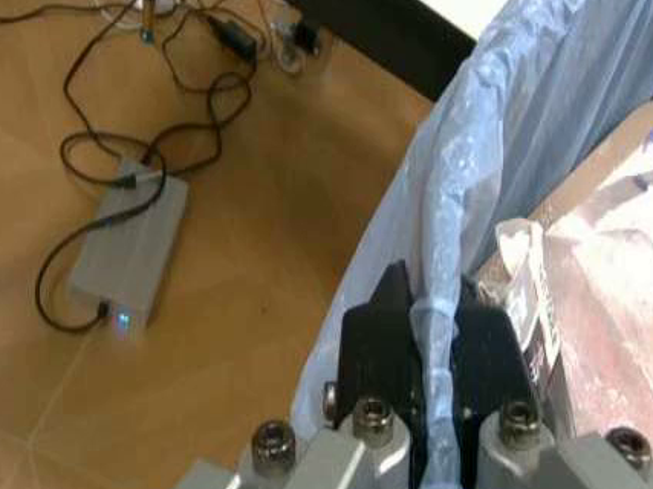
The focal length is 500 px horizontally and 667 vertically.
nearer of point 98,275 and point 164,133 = point 98,275
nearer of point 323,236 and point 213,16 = point 323,236
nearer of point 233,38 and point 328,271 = point 328,271
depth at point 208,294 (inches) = 40
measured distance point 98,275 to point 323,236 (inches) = 19
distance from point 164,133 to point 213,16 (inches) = 14
